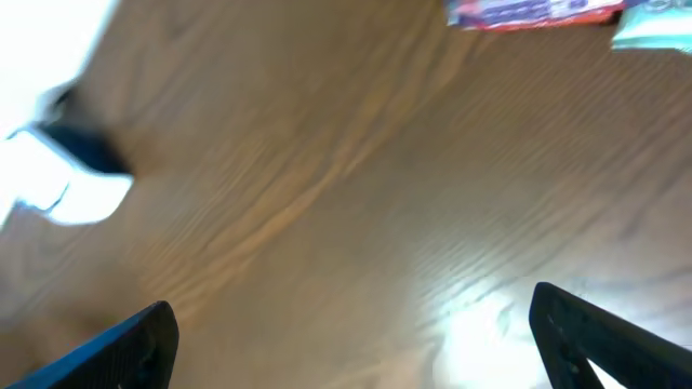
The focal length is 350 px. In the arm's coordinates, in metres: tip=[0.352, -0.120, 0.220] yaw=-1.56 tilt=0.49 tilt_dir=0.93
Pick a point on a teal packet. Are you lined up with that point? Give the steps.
Teal packet: at (654, 27)
Going straight down, the gripper lands at: (448, 198)
Gap right in the image ≈ 0.123 m
Gap up in the image ≈ 0.121 m
Image right, in the arm's axes = (cos(yaw), sin(yaw)) = (cos(-1.56), sin(-1.56)) = (0.011, -1.000)
Image up, in the arm's axes = (-sin(yaw), cos(yaw)) = (1.000, 0.011)
Move = gap right × image right + gap up × image up = 0.123 × (0.011, -1.000) + 0.121 × (1.000, 0.011) = (0.122, -0.122) m
New position = tip + move = (0.352, -0.120) + (0.122, -0.122) = (0.474, -0.242) m
Length of the move = √(0.122² + (-0.122)²) = 0.173 m
Lined up (within 0.02 m)? 0.173 ≥ 0.02, so no
